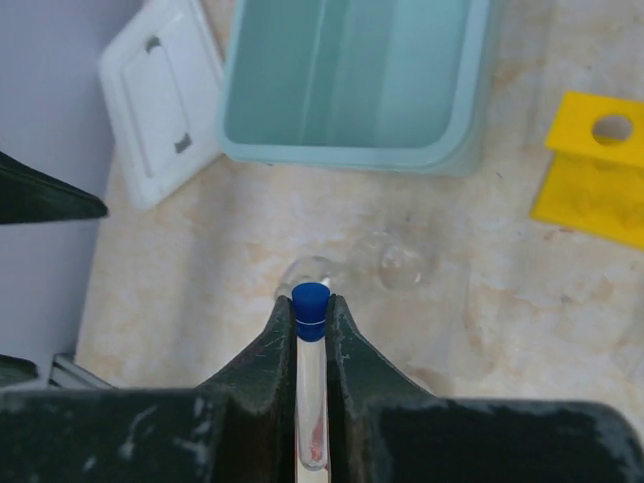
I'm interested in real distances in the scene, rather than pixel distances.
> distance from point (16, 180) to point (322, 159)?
181 mm
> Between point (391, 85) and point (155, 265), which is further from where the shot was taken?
Point (155, 265)
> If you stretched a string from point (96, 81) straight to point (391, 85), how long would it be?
507 mm
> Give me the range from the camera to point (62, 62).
649 mm
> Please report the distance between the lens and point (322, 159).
310 mm
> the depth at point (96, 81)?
695 mm
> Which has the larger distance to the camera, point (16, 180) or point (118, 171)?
Point (118, 171)
